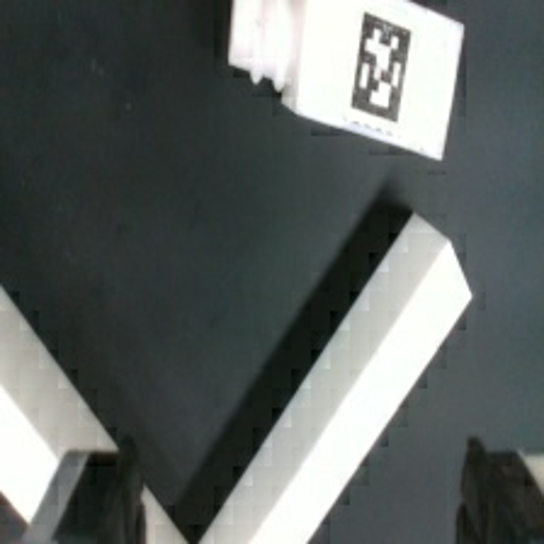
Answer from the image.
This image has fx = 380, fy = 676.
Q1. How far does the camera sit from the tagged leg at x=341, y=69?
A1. 14.5 cm.

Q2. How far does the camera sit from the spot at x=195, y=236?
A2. 17.3 cm.

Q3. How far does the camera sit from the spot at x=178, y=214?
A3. 17.0 cm.

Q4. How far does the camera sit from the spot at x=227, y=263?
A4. 17.8 cm.

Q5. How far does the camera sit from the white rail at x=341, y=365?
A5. 18.1 cm.

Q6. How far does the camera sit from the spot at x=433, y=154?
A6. 15.7 cm.

